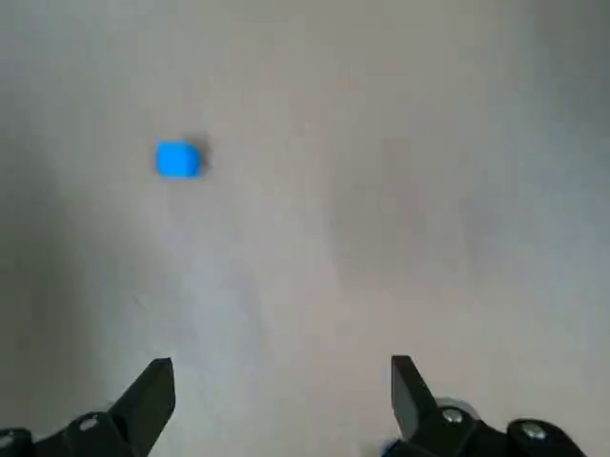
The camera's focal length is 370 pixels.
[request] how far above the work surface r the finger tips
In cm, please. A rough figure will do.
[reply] 10 cm
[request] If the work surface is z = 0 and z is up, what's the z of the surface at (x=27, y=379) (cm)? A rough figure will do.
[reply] 0 cm
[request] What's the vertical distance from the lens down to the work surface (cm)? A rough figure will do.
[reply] 25 cm
